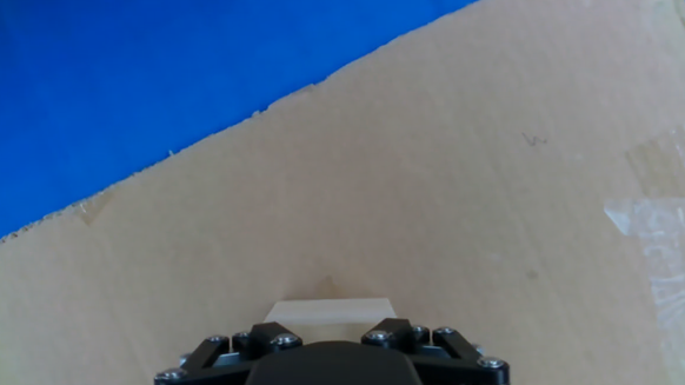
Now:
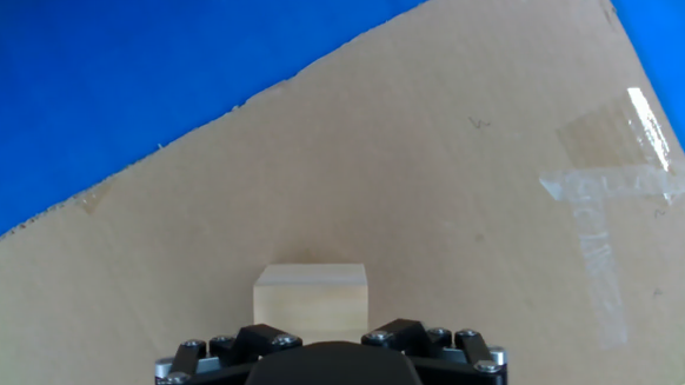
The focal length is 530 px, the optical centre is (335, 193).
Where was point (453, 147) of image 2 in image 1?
[502, 167]
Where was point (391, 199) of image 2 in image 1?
[427, 224]
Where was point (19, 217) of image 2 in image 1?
[14, 226]
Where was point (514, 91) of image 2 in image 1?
[575, 105]
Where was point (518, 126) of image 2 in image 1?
[579, 146]
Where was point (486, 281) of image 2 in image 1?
[537, 327]
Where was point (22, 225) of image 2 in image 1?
[15, 234]
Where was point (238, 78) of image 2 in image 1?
[260, 81]
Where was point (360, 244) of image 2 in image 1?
[390, 274]
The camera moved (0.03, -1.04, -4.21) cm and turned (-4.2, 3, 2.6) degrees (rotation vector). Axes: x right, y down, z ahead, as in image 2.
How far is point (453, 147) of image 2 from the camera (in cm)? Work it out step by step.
Same point in image 1: (502, 167)
Lens distortion: small
Corrected for the turn = (502, 167) rotated by (4.2, -3, -2.6) degrees = (471, 122)
Disparity in y = 122 - 147 = -25 px
Pixels from centre = 122 - 193 = -71 px
Depth = (focal length · move down - pixels from centre · move ahead) / disparity = (530 · (-1.04) - (-71) · (-4.21)) / (-25) = (-551.2 - 298.91) / (-25) = -850.11 / (-25) = 34.0 cm
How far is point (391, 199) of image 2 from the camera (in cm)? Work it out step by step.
Same point in image 1: (427, 224)
Lens distortion: small
Corrected for the turn = (427, 224) rotated by (4.2, -3, -2.6) degrees = (399, 181)
Disparity in y = 181 - 199 = -18 px
Pixels from centre = 181 - 193 = -12 px
Depth = (focal length · move down - pixels from centre · move ahead) / disparity = (530 · (-1.04) - (-12) · (-4.21)) / (-18) = (-551.2 - 50.52) / (-18) = -601.72 / (-18) = 33.4 cm
